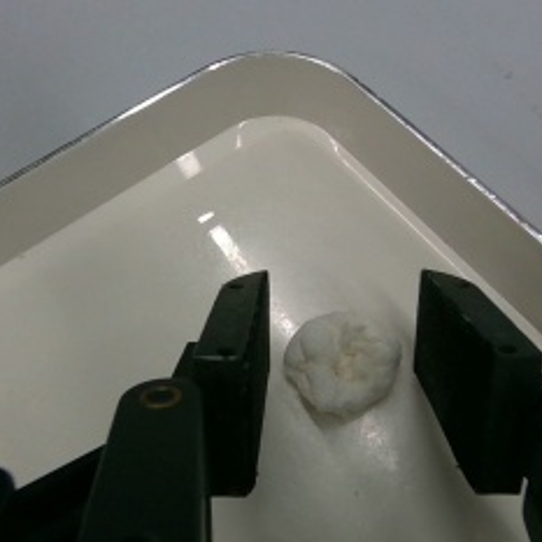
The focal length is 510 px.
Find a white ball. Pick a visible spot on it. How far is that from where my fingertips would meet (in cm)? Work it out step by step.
Where the fingertips would meet: pixel (341, 308), depth ≈ 11.2 cm
White ball: pixel (340, 352), depth ≈ 10.7 cm
Forward = object depth - fingertip depth = 10.7 - 11.2 = -0.5 cm
Right of the fingertips ≈ -0.1 cm
Down from the fingertips ≈ 0.9 cm
Straight-line distance = sqrt(forward^2 + right^2 + down^2) = sqrt((-0.5)^2 + (-0.1)^2 + 0.9^2) = 1.0 cm
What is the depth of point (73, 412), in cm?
11.6
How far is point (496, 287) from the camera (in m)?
0.120
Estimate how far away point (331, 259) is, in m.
0.129
